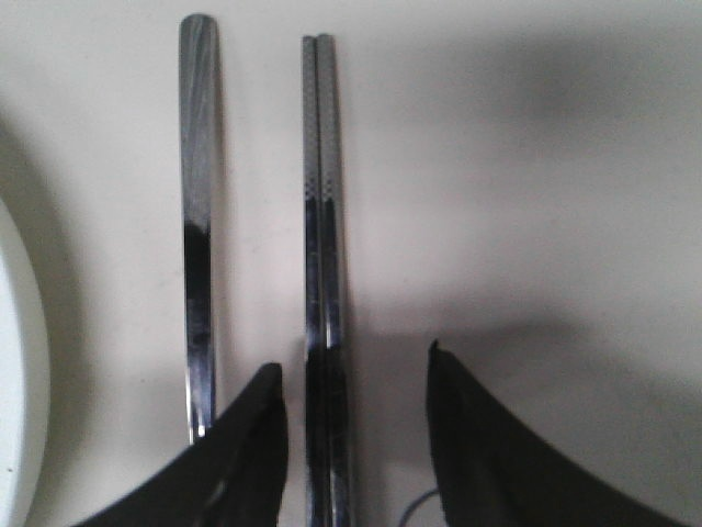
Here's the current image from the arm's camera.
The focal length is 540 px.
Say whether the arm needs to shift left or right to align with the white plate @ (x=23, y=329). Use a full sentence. Relative to my fingers, the white plate @ (x=23, y=329) is on my left.
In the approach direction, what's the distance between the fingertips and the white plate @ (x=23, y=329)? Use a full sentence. For the fingertips to be even with the white plate @ (x=23, y=329), the arm must advance 0.5in.
